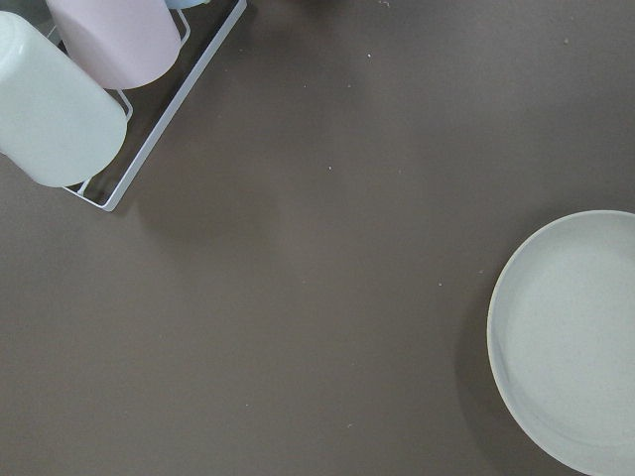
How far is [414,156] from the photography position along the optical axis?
398 mm

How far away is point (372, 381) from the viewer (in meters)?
0.36

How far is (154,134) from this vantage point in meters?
0.39

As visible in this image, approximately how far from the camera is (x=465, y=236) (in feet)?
1.26

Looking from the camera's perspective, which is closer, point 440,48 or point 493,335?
point 493,335

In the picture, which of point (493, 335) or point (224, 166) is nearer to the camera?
point (493, 335)

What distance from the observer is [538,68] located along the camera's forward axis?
416 mm

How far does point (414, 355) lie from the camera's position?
366mm

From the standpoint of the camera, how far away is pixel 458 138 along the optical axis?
40.2 centimetres

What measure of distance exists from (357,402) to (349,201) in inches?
6.34

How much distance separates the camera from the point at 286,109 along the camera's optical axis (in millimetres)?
403

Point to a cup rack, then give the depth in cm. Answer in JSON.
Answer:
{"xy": [177, 104], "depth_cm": 40.0}

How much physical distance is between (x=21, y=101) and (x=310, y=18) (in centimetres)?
26.6

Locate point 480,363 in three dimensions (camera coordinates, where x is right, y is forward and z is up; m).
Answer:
(0.129, 0.366, -0.098)

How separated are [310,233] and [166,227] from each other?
0.389 ft

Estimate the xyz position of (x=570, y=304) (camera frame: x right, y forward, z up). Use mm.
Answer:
(204, 373, -52)

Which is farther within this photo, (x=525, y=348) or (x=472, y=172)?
(x=472, y=172)

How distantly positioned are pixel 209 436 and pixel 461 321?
21.6cm
